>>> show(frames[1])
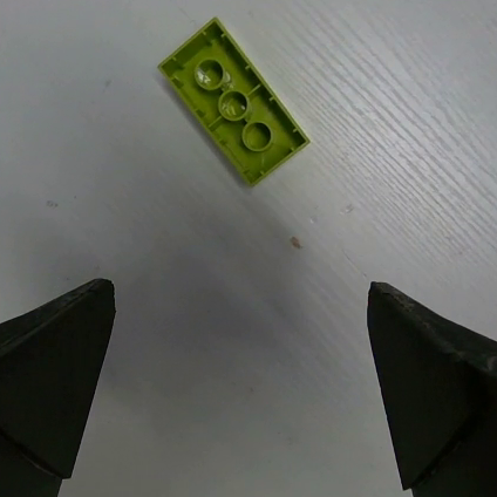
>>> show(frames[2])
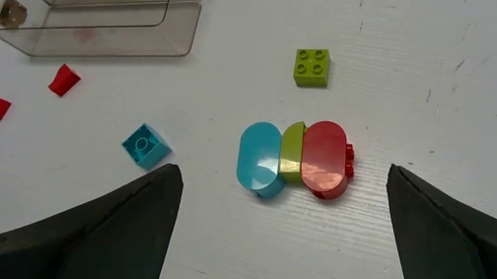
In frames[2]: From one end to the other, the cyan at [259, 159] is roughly 2.6 in.
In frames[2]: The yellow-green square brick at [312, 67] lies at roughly 14.7 in from the camera.
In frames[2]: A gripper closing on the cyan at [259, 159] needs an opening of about 1.5 in.
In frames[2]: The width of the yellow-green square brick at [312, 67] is 1.3 in.
